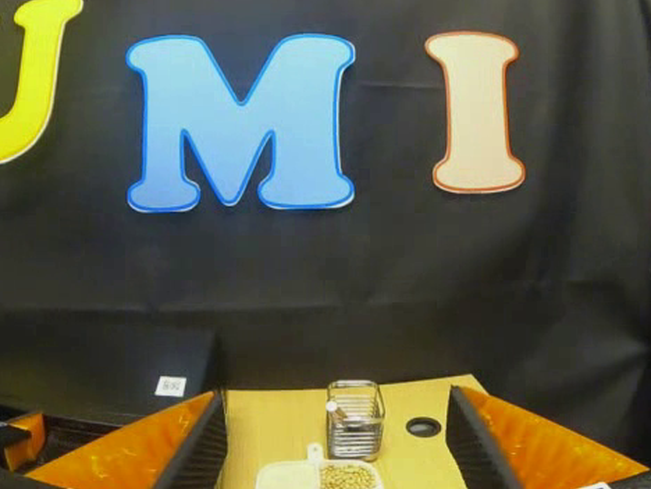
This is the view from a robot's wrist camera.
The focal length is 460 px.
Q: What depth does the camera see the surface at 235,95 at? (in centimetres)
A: 63.6 cm
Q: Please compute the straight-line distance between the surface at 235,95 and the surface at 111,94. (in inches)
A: 8.0 in
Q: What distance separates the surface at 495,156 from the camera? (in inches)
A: 27.9 in
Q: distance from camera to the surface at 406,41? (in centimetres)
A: 64.6 cm
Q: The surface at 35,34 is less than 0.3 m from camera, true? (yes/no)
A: No
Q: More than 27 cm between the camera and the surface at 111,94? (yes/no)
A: Yes
